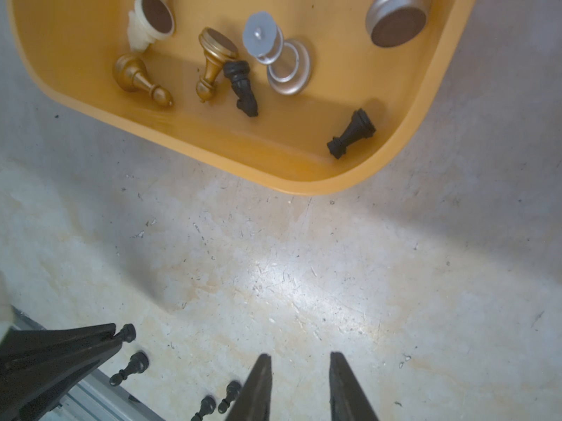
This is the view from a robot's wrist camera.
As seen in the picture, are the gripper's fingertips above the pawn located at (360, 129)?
no
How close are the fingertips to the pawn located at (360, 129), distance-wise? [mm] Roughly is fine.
112 millimeters
